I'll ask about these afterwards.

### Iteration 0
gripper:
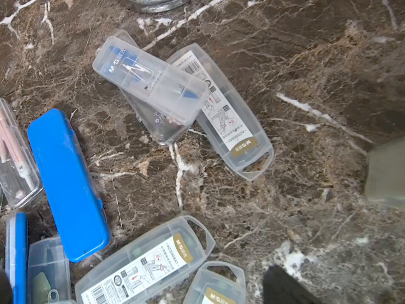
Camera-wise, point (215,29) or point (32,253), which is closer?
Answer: point (32,253)

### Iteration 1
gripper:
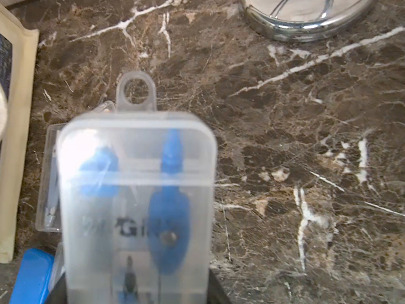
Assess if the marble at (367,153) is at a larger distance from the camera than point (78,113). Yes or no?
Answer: No.
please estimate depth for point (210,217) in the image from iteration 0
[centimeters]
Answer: About 26.0 centimeters from the camera.

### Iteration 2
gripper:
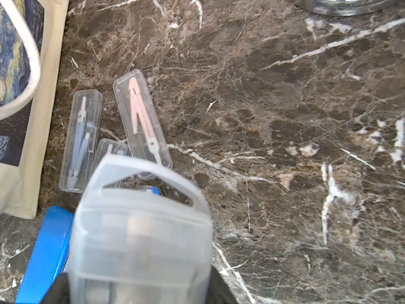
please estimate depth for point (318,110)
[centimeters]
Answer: Roughly 30.5 centimeters.
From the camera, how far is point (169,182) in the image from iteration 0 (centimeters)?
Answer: About 26.7 centimeters.
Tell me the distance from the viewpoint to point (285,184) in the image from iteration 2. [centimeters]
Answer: I'd say 29.6 centimeters.

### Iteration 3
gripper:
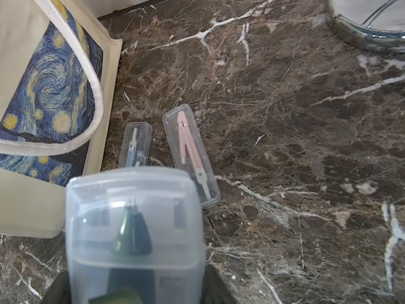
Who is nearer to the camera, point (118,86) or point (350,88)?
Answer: I'd say point (350,88).
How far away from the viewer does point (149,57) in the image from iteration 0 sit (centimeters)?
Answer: 25.1 centimeters, roughly.
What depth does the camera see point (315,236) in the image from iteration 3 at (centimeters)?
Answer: Looks like 30.8 centimeters.
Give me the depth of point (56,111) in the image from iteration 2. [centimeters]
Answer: Roughly 36.7 centimeters from the viewpoint.
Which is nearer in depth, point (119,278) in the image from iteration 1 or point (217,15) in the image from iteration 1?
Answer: Point (119,278) in the image from iteration 1 sits closer.
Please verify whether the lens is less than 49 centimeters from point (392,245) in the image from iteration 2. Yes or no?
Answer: Yes.
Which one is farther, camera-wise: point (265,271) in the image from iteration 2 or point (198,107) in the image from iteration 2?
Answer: Point (198,107) in the image from iteration 2 is further away.
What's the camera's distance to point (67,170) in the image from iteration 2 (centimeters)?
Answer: 32.9 centimeters.
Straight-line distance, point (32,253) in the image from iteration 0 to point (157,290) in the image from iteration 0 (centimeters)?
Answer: Best guess: 13.3 centimeters.
